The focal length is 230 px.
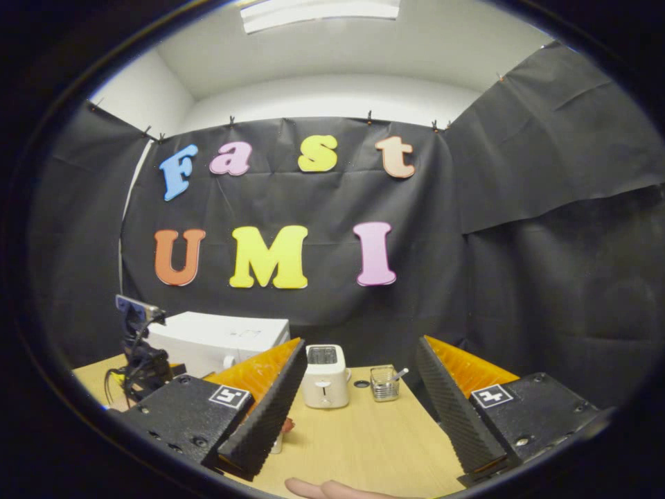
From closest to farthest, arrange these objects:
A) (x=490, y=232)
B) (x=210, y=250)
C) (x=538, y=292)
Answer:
1. (x=538, y=292)
2. (x=490, y=232)
3. (x=210, y=250)

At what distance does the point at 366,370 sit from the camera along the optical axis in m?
0.755

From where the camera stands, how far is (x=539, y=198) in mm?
467

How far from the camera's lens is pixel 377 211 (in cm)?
98.5

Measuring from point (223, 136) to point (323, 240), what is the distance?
35.10 inches

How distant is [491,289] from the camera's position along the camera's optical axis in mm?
714

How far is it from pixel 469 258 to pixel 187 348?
114.0 centimetres

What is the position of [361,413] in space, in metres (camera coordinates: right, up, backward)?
(0.066, -0.514, -0.452)

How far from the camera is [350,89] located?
1187 mm

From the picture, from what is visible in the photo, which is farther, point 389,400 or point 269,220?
point 269,220

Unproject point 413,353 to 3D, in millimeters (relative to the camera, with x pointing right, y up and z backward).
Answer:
(360, -538, -863)

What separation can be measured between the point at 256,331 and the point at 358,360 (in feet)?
1.701

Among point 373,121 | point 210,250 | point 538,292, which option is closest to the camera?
point 538,292

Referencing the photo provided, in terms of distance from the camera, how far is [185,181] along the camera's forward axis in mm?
924

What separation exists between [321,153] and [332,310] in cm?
85.7

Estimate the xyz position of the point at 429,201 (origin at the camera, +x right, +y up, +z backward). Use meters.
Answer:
(0.463, 0.269, -0.982)

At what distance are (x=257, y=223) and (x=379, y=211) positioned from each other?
561 millimetres

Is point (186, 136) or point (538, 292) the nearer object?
point (538, 292)

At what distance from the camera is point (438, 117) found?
1131 millimetres

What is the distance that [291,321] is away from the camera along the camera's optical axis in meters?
0.891

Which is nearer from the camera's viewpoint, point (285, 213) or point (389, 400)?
point (389, 400)

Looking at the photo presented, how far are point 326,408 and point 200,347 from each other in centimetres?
39.4

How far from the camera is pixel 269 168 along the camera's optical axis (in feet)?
3.334
